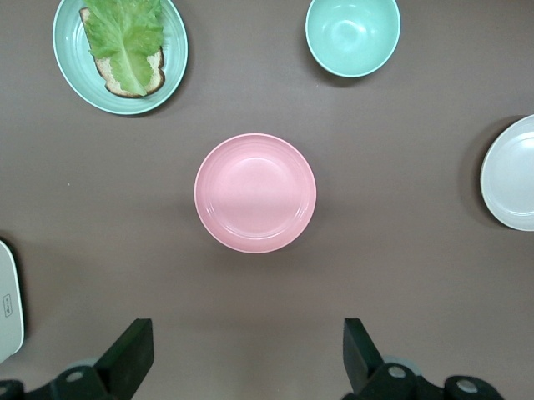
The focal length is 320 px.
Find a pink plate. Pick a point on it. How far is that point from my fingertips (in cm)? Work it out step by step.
Where the fingertips would meet: at (249, 325), depth ≈ 16.4 cm
Pink plate: at (256, 192), depth ≈ 54.6 cm
Forward = object depth − fingertip depth = 54.6 − 16.4 = 38.2 cm
Right of the fingertips ≈ -1.2 cm
Down from the fingertips ≈ -8.2 cm
Total distance = √(forward² + right² + down²) = √(38.2² + (-1.2)² + (-8.2)²) = 39.1 cm
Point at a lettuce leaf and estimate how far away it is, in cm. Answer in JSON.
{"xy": [126, 37], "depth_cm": 47.2}
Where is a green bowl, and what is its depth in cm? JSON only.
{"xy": [352, 35], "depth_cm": 49.5}
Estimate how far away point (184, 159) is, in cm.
54.1
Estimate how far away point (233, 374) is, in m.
0.620
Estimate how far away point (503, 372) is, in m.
0.622
